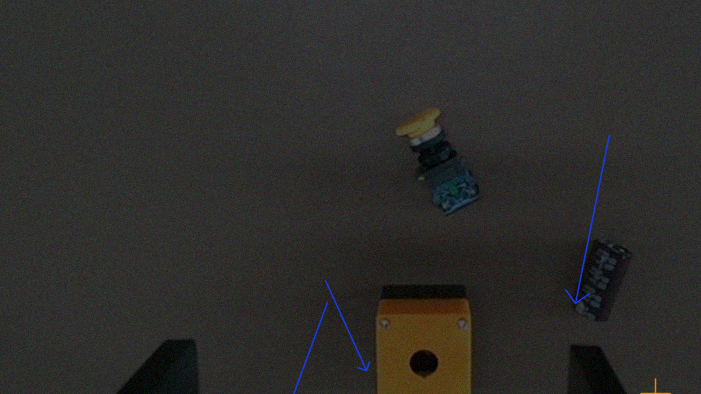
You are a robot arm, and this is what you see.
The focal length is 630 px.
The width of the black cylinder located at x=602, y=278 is 3.1 cm.
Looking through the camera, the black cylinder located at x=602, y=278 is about 51.0 cm away.
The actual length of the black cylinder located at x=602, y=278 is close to 6.6 cm.
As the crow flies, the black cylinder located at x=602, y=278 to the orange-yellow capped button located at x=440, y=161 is 16.3 cm.
